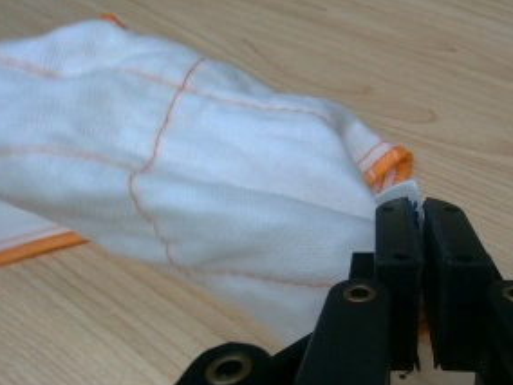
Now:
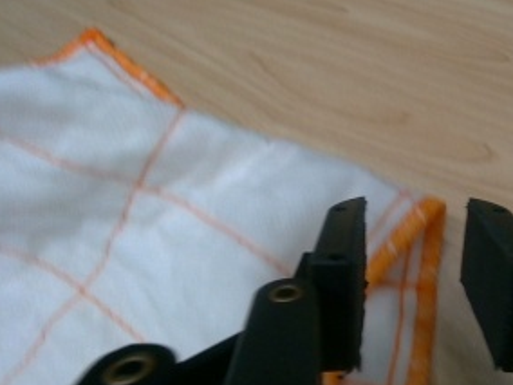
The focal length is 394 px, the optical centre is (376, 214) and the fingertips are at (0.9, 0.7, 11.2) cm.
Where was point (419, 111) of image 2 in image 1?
[380, 85]
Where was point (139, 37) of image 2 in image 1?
[148, 23]
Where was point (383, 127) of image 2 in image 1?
[350, 96]
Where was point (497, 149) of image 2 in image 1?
[439, 114]
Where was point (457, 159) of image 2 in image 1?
[408, 121]
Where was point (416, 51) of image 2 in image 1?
[381, 42]
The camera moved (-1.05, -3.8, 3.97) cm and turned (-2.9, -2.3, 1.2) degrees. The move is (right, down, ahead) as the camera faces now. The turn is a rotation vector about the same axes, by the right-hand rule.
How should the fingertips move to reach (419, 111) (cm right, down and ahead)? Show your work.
In image 1: (380, 85)
Lens distortion: small
With the camera's turn undone = (380, 85) rotated by (2.9, 2.3, -1.2) degrees = (393, 62)
Parallax in y = 62 − 111 = -49 px
Pixels from centre = 62 − 214 = -152 px
Depth = (focal length × move down − pixels from centre × move ahead) ÷ parallax = (394 × (-3.8) − (-152) × 3.97) ÷ (-49) = (-1497.2 − (-603.44)) ÷ (-49) = -893.76 ÷ (-49) = 18.2 cm
Right of the camera = (x − centre x) × depth ÷ focal length = (419 − 376) × 18.2 ÷ 394 = 2.0 cm
Down from the camera = (y − centre y) × depth ÷ focal length = (111 − 214) × 18.2 ÷ 394 = -4.8 cm
Offset = (right, down, depth) − fingertips = (2.0, -4.8, 18.2) − (0.9, 0.7, 11.2) = (1.1, -5.5, 7.0) cm
Between the fingers? no
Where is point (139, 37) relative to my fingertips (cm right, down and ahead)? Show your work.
In image 1: (148, 23)
Lens distortion: small
With the camera's turn undone = (148, 23) rotated by (2.9, 2.3, -1.2) degrees = (159, 7)
Parallax in y = 7 − 37 = -30 px
Pixels from centre = 7 − 214 = -207 px
Depth = (focal length × move down − pixels from centre × move ahead) ÷ parallax = (394 × (-3.8) − (-207) × 3.97) ÷ (-30) = (-1497.2 − (-821.79)) ÷ (-30) = -675.41 ÷ (-30) = 22.5 cm
Right of the camera ≈ -13.6 cm
Down from the camera ≈ -10.3 cm
Offset = (right, down, depth) − fingertips = (-13.6, -10.3, 22.5) − (0.9, 0.7, 11.2) = (-14.5, -11.0, 11.3) cm
Between the fingers? no
